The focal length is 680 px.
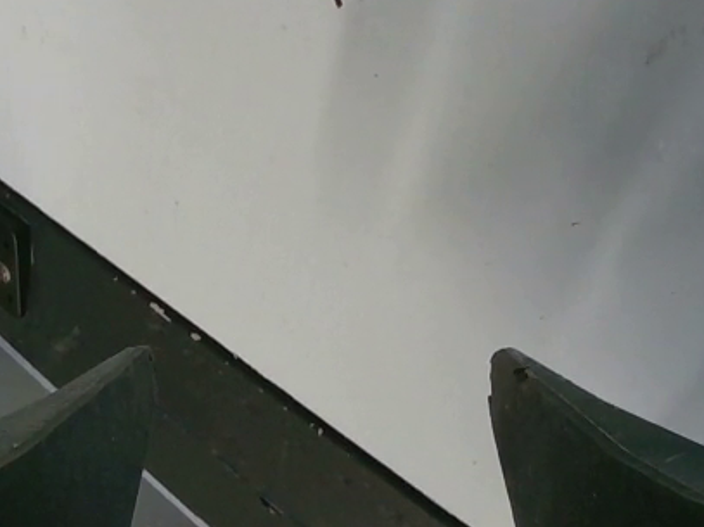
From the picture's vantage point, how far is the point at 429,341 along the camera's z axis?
0.244m

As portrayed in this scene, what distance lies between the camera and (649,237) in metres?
0.188

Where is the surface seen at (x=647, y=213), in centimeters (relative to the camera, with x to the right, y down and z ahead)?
(8.0, -1.4, 18.6)

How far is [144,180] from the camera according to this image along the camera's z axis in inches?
12.06

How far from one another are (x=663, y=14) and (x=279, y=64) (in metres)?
0.125

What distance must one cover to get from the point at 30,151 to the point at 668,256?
1.025 feet

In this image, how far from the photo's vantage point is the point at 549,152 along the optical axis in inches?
7.71

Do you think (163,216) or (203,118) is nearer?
(203,118)

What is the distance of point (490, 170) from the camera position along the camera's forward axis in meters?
0.208

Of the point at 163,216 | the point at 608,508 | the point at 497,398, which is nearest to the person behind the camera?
the point at 608,508

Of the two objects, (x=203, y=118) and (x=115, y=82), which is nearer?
(x=203, y=118)

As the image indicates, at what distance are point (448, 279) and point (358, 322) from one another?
0.150 feet

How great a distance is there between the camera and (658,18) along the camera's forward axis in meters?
0.169

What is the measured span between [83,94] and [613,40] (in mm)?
234

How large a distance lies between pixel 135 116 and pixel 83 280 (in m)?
0.113

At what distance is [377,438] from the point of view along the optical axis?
277 mm

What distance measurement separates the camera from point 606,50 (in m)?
0.178

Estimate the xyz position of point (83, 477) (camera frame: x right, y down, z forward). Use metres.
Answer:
(-0.042, 0.034, 0.103)

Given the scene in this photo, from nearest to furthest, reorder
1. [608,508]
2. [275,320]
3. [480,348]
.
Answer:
[608,508]
[480,348]
[275,320]

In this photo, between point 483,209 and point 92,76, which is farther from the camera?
point 92,76

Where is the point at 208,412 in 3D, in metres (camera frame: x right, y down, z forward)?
(-0.072, 0.075, 0.336)

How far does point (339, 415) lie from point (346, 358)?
0.099 feet

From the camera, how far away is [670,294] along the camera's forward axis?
19.0 centimetres
